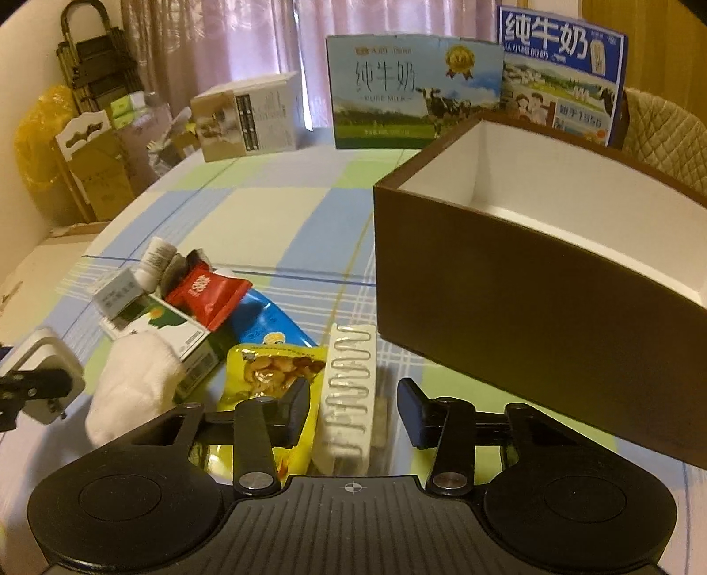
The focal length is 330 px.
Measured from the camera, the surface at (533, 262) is 0.135 m away.
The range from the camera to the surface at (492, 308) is 0.167 m.
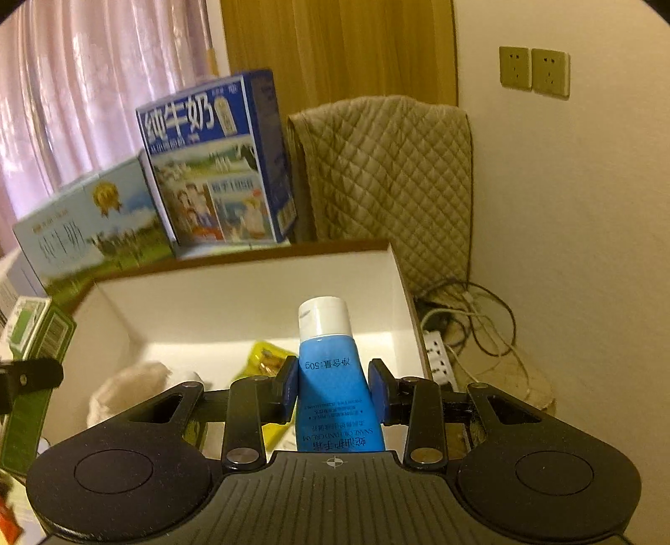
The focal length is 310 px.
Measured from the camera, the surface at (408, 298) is 0.219 m away.
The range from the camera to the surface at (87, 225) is 0.390 m.
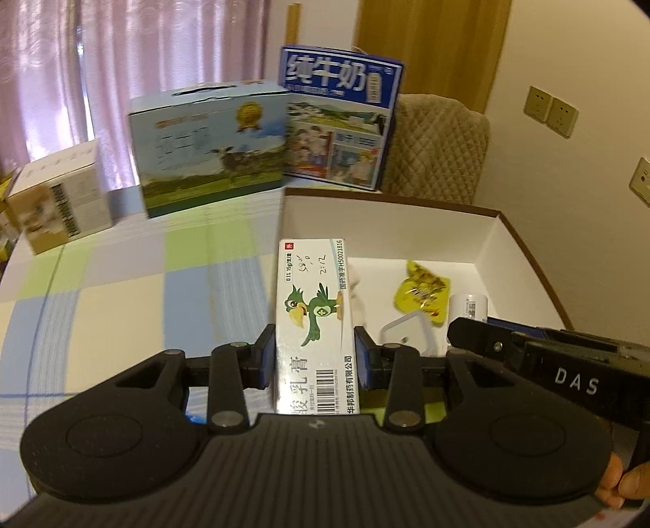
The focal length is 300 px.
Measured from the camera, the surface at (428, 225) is 0.435 m away.
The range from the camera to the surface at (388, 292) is 0.433 m.
